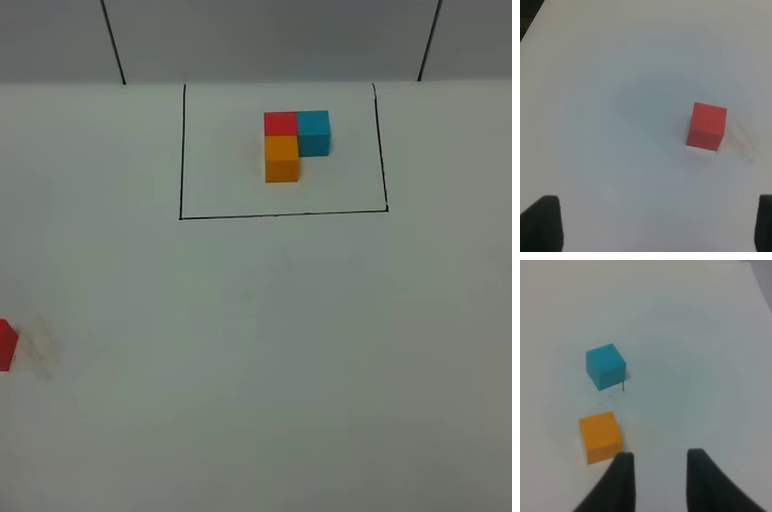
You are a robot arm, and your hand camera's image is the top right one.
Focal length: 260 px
How big is the gap between the gripper tips and the red cube near (707, 126)?
about 0.216 meters
